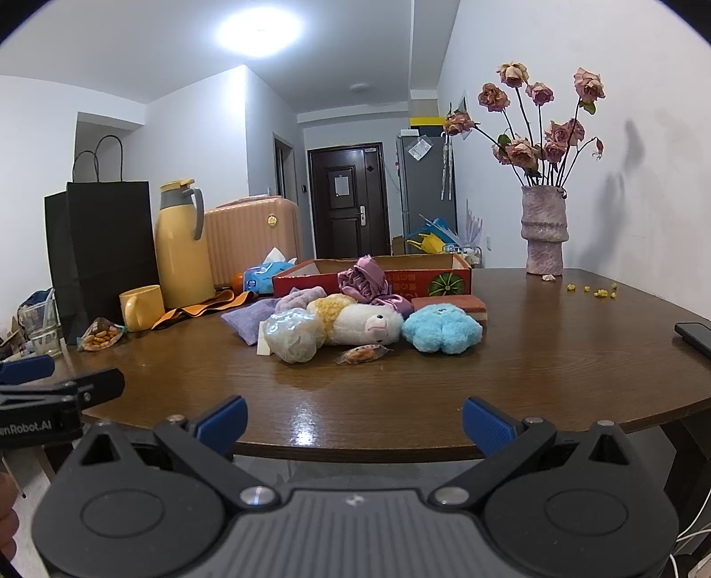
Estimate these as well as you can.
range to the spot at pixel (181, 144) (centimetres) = 278
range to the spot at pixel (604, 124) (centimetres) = 59
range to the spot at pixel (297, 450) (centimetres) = 23
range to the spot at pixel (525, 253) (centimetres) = 142
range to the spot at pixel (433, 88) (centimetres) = 320
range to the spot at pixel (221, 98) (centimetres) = 262
